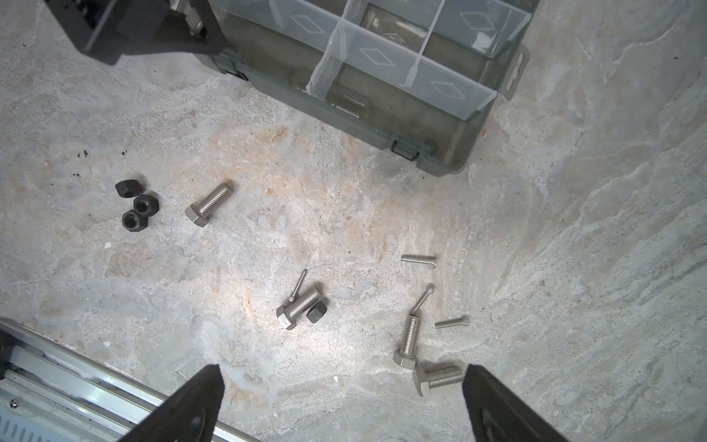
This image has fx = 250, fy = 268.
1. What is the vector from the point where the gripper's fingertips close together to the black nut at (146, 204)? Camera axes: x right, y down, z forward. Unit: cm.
(-22.5, -8.6, 19.2)
